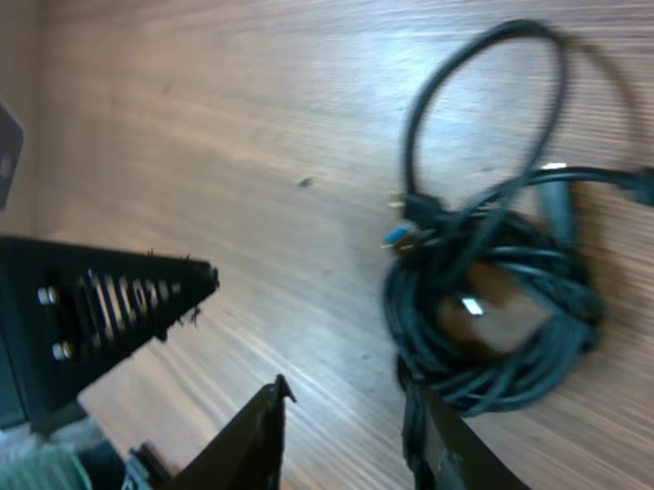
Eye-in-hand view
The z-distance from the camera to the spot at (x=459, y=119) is 23.6 cm.
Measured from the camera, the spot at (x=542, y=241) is 20.1 cm away.
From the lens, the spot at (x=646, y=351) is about 18.5 cm away.
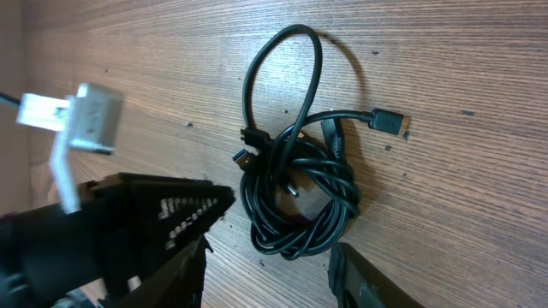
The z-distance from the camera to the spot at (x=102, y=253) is 16.4 cm.
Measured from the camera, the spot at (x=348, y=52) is 21.7 cm away.
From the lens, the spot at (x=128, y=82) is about 39.8 cm away.
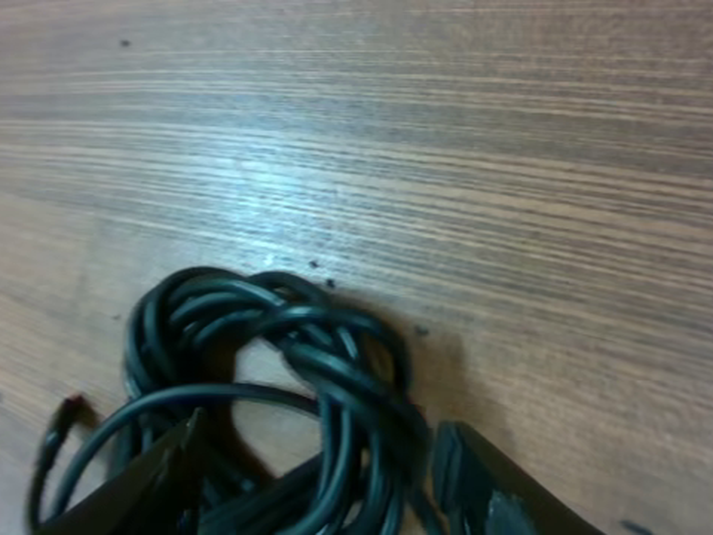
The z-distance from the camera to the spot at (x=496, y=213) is 15.1 cm.
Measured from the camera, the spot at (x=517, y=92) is 15.3 cm away.
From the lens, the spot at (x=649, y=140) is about 13.8 cm away.
